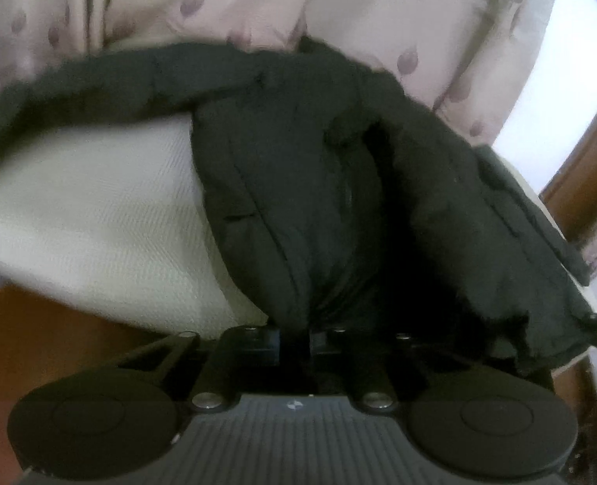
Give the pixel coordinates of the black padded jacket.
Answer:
[297, 173]

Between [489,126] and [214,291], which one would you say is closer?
[214,291]

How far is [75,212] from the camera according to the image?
6.44 inches

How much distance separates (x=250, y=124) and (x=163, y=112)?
0.316ft

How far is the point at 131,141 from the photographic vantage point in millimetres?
229

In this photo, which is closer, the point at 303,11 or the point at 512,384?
the point at 512,384

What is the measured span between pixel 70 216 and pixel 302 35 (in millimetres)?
591

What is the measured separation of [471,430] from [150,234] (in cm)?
19.2

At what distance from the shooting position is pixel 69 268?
0.462 feet

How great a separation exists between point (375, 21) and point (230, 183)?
601mm

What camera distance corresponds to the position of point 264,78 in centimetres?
30.1

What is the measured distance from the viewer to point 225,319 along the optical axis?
0.508ft

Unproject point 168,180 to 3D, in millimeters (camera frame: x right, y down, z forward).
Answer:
(-102, -49, 211)

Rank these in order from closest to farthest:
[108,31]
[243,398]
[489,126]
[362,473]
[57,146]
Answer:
[362,473] < [243,398] < [57,146] < [108,31] < [489,126]

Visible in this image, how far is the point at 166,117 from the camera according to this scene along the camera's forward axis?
0.268m

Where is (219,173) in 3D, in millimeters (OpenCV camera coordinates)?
(-53, -47, 191)

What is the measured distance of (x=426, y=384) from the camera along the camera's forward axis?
0.211 feet

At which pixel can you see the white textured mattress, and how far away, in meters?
[94,220], 0.166 meters

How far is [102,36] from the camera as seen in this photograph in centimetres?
42.2
